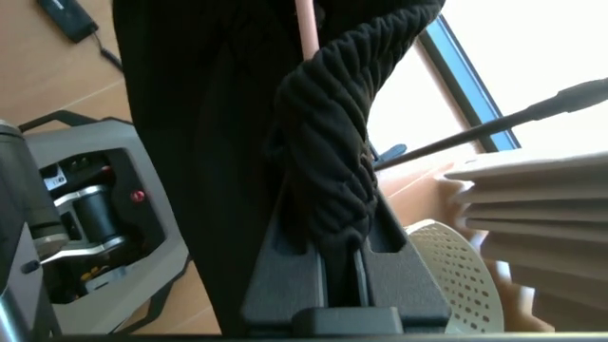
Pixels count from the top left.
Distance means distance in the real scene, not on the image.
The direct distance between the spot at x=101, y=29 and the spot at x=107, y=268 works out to 80.7cm.
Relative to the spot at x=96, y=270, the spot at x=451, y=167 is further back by 28.8cm.
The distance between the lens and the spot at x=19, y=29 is 101.7cm.
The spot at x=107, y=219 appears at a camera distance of 79.9cm.
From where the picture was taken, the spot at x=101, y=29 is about 105.4cm away.
